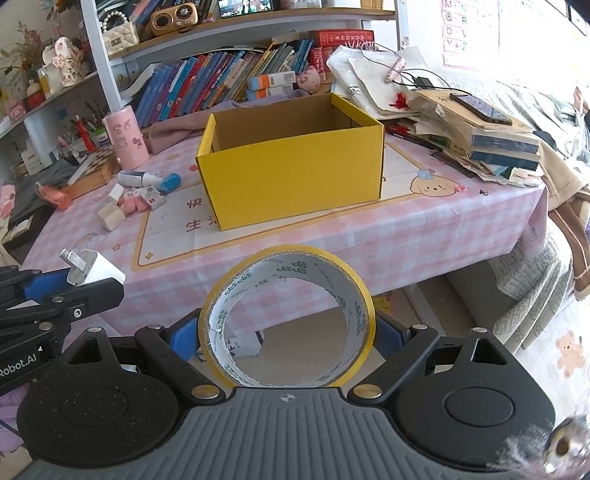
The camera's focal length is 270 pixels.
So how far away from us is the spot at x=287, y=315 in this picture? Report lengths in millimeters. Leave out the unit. 447
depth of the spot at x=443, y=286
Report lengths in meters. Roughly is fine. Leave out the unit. 1.09
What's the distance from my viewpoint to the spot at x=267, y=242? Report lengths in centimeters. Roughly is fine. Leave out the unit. 36
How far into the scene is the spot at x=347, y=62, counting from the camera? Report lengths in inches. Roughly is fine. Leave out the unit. 25
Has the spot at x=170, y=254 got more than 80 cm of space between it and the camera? no
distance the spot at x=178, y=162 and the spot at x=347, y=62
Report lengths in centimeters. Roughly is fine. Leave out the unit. 53
